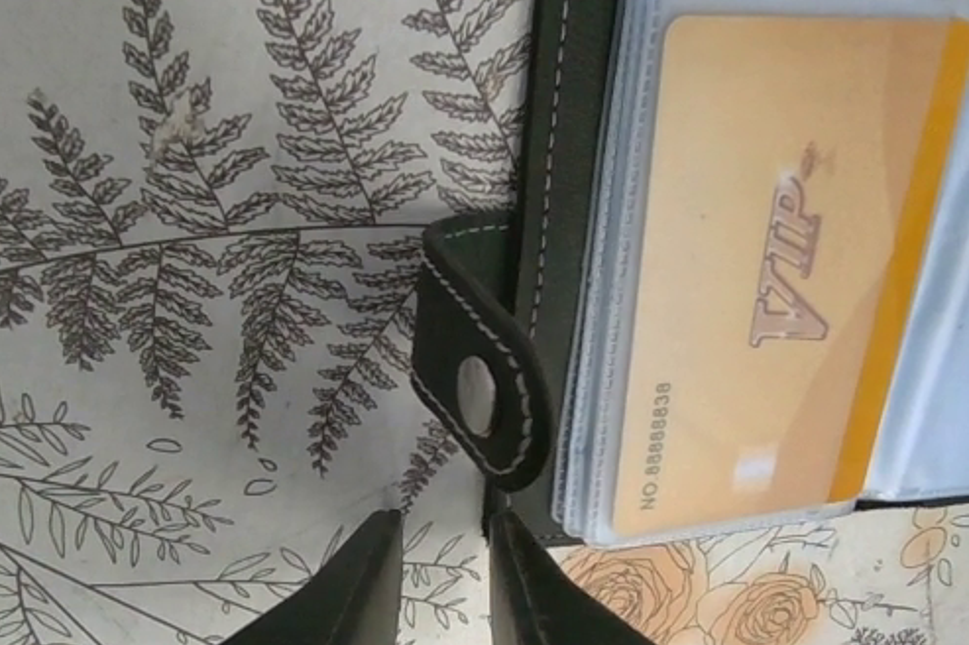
For the fingers to line up with the gold credit card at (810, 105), the hand should shift six centimetres right.
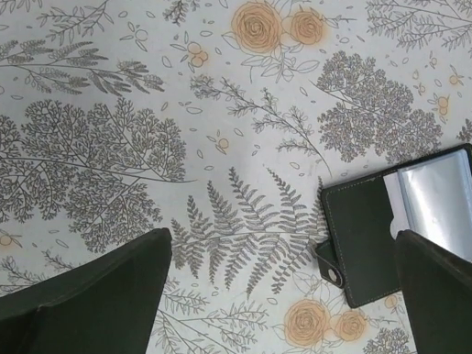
For the fingers to line up with the card holder at (356, 263), the hand should shift six centimetres right.
